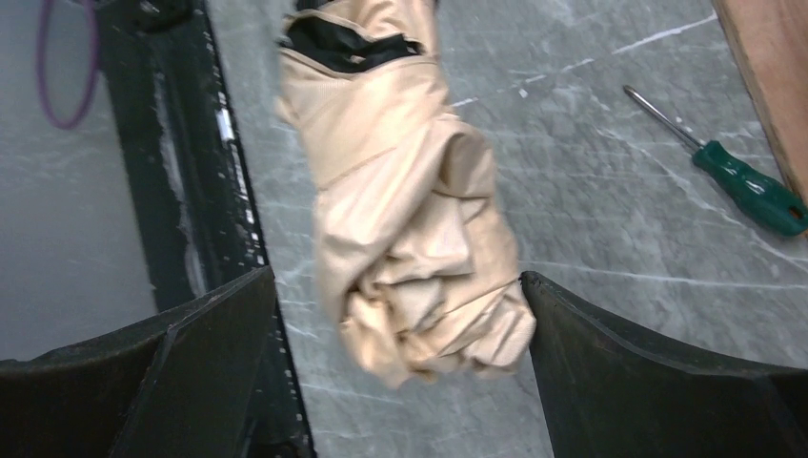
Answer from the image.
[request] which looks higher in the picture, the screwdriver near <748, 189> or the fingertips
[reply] the screwdriver near <748, 189>
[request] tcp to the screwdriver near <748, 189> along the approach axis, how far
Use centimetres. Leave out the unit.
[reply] 12.8
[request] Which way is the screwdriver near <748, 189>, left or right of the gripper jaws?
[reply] right
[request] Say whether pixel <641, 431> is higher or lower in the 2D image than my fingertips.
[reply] lower
